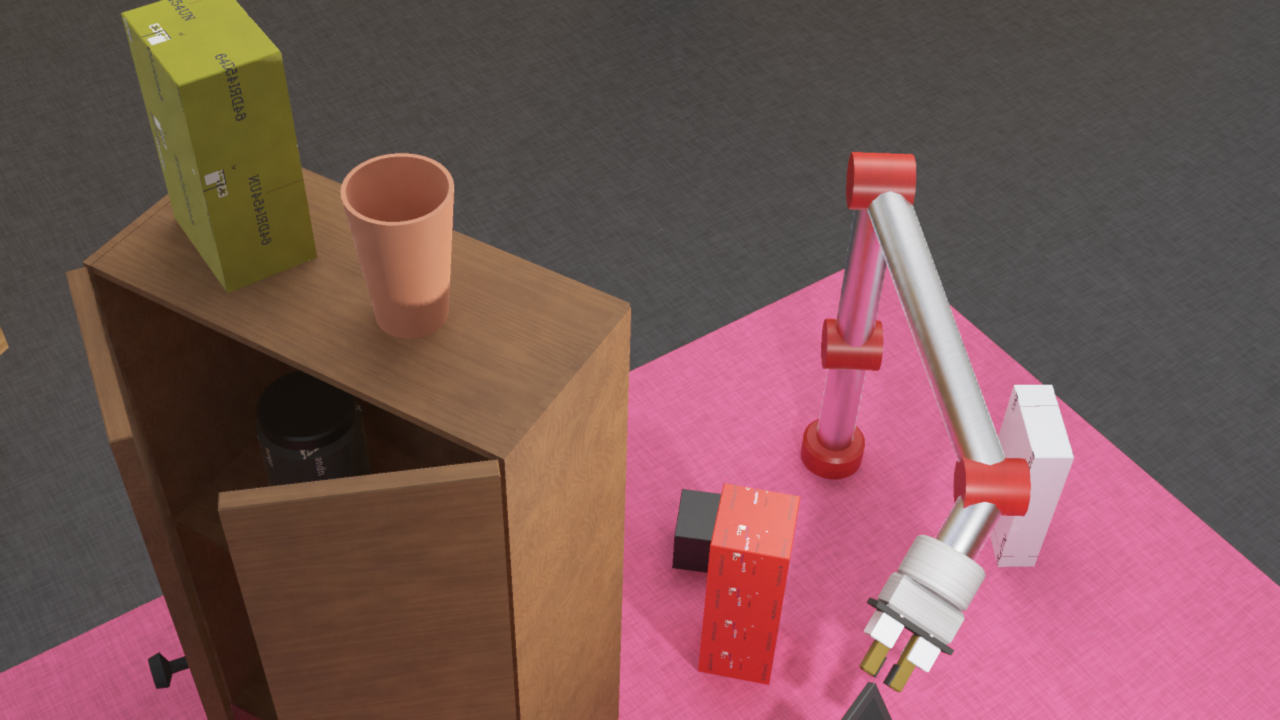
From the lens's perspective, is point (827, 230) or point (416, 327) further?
point (827, 230)

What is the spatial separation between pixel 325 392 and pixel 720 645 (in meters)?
0.490

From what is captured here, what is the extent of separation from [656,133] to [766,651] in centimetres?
181.0

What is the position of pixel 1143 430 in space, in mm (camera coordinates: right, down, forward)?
(858, 120, 2527)

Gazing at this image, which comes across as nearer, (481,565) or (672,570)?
(481,565)

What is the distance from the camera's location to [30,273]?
272.4cm

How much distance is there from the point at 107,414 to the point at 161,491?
28.6cm

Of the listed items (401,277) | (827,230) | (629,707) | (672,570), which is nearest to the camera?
(401,277)

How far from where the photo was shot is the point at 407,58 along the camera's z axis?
126.92 inches

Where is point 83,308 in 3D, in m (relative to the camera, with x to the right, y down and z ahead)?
(-0.370, -0.034, 0.985)

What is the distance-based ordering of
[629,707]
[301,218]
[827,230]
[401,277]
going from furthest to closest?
[827,230] > [629,707] > [301,218] > [401,277]

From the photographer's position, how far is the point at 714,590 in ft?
4.473

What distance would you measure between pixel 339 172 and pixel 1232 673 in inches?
79.14

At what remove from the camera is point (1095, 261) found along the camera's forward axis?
2824 millimetres

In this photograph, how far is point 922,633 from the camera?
129.4 cm

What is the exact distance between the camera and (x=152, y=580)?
226.2cm

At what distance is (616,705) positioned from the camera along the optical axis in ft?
4.456

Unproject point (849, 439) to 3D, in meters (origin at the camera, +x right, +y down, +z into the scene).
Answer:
(0.228, 0.087, 1.617)

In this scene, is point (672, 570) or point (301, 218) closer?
point (301, 218)

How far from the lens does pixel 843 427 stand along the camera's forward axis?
159.5 centimetres

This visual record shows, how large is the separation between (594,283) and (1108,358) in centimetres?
93.6

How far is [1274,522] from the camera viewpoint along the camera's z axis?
2.397 m

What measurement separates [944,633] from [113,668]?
799 mm
